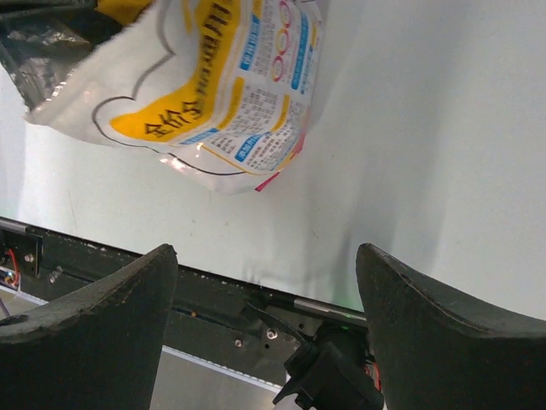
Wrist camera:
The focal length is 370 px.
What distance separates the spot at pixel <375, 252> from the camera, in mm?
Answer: Approx. 128 millimetres
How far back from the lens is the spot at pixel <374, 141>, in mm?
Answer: Approx. 406 millimetres
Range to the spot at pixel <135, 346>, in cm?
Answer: Approx. 10.3 centimetres
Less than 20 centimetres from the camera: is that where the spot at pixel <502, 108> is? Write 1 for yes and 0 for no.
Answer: 0
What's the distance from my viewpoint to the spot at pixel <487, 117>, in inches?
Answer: Approx. 14.4 inches
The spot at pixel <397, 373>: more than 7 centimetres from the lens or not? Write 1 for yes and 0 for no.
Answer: 1
